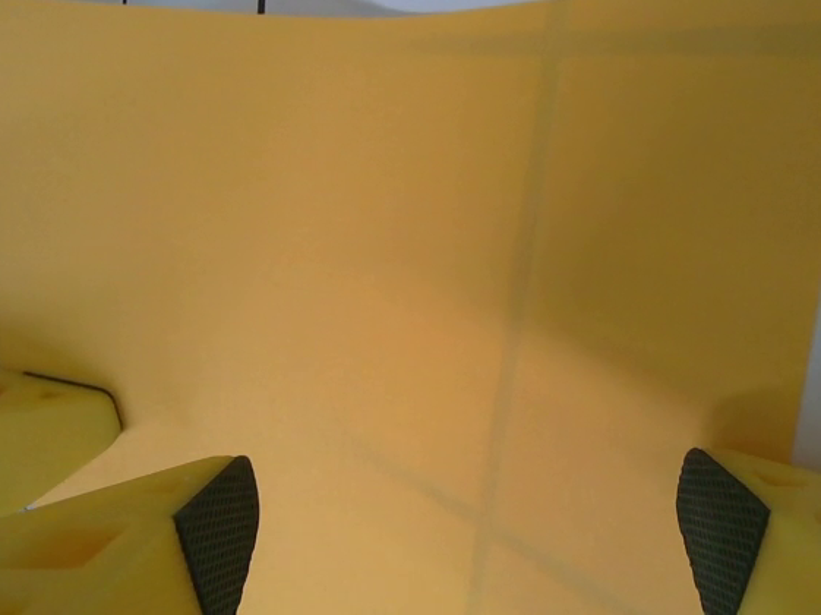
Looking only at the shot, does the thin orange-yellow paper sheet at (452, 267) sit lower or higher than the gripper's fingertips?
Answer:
The thin orange-yellow paper sheet at (452, 267) is higher in the shot.
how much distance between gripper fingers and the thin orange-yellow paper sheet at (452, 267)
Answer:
The thin orange-yellow paper sheet at (452, 267) is 0.049 metres away.
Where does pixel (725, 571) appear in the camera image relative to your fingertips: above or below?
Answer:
Pixel (725, 571) appears below the fingertips in the camera image.
